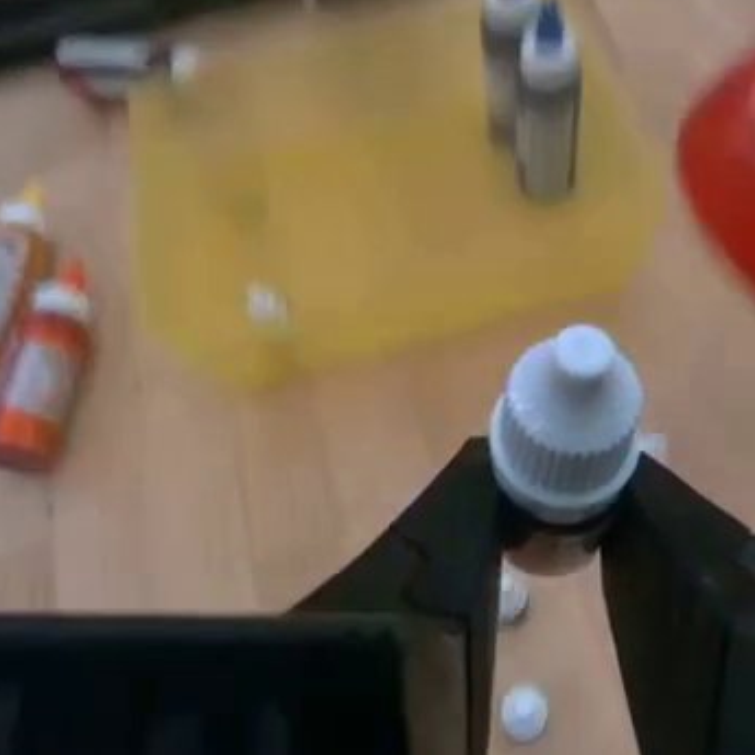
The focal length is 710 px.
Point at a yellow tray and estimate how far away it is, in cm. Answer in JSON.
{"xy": [331, 200], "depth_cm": 43.5}
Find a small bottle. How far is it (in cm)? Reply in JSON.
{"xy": [14, 254], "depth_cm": 39.8}
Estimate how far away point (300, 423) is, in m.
0.365
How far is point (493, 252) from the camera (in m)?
0.407
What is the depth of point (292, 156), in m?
0.454
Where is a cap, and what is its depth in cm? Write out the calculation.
Location: (563, 423)
Edges: (491, 418), (635, 430)
Span in the image = √((635 − 491)² + (430 − 418)²) = 144 px
Real span ≈ 1.6 cm
Depth = focal length × real span ÷ span in the image = 710 × 1.6 ÷ 144 = 7.9 cm
